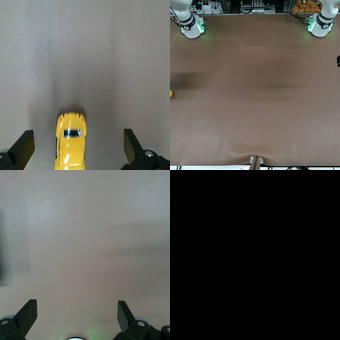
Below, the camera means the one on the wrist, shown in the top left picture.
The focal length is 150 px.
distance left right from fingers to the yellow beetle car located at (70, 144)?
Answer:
1.4 cm left
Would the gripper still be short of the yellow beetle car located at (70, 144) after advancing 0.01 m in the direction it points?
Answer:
yes
